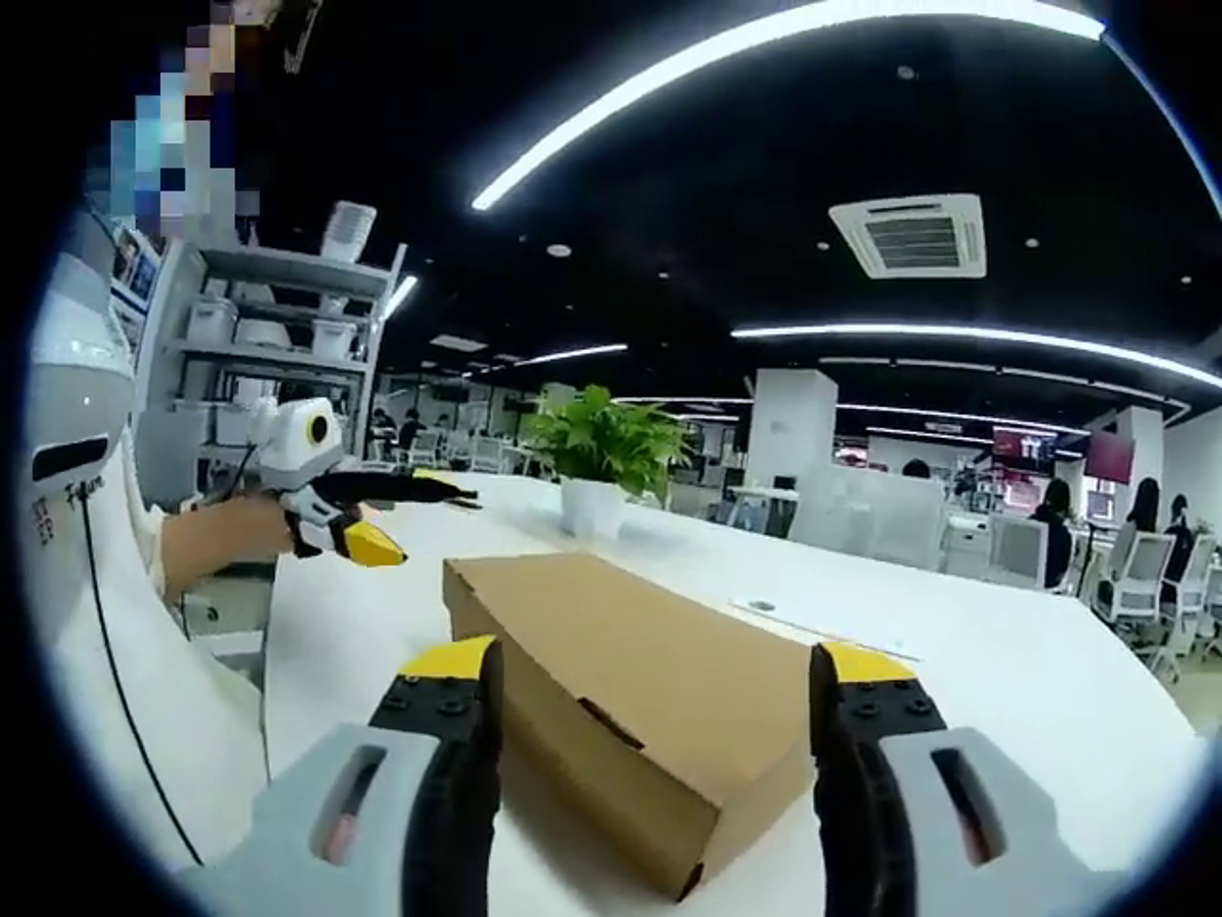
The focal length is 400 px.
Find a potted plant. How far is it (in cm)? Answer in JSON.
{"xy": [608, 449], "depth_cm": 83.2}
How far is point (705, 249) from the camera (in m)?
2.77
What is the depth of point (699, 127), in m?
1.50
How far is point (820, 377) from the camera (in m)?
5.07
